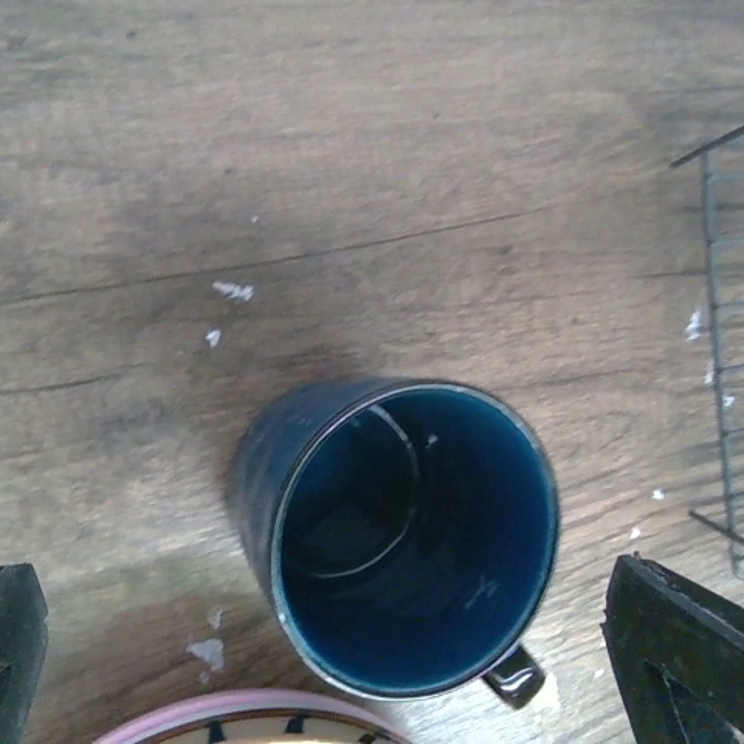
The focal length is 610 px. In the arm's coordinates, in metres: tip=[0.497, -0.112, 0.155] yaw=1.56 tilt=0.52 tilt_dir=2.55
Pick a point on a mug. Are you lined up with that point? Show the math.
Mug: at (396, 504)
Where the gripper would land: (240, 501)
Gap right in the picture ≈ 0.073 m
Gap up in the picture ≈ -0.018 m
Picture right, in the arm's axes = (cos(yaw), sin(yaw)) = (cos(1.56), sin(1.56)) = (0.011, 1.000)
Picture up, in the arm's axes = (-sin(yaw), cos(yaw)) = (-1.000, 0.011)
Move = gap right * picture right + gap up * picture up = 0.073 * (0.011, 1.000) + (-0.018) * (-1.000, 0.011) = (0.019, 0.073) m
Goal = tip + move = (0.497, -0.112) + (0.019, 0.073) = (0.516, -0.039) m
Distance to move = sqrt(0.019^2 + 0.073^2) = 0.075 m
Lined up (within 0.02 m)? 0.075 >= 0.02, so no
